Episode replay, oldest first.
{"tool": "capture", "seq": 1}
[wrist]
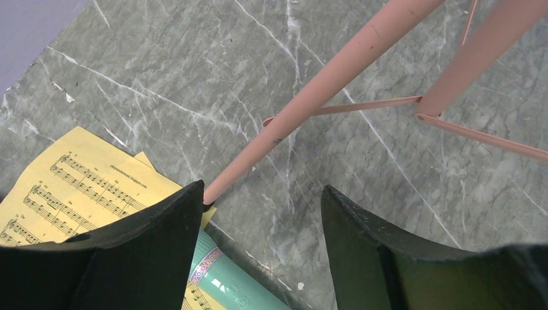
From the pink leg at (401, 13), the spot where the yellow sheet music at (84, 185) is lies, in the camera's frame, 0.25m to the left, 0.08m down and 0.20m forward.
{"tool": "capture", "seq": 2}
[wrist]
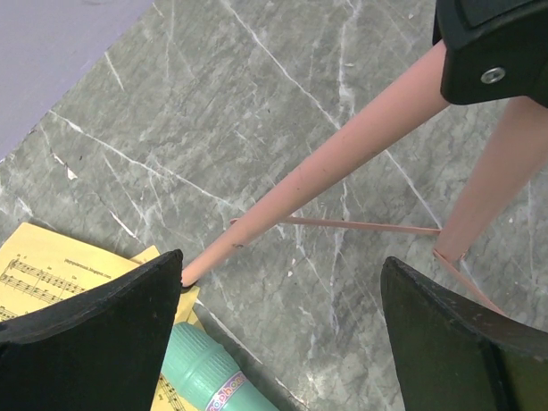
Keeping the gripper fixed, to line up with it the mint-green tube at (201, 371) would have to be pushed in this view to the right.
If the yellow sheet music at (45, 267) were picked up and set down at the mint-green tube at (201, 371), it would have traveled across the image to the right.
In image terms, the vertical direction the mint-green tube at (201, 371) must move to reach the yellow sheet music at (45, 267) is up.
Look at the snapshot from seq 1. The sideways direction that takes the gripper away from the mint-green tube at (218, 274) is right.
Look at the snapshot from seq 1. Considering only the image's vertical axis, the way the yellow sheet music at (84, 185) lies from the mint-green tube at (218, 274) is up.
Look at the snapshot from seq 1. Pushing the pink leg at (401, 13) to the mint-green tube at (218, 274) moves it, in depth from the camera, farther
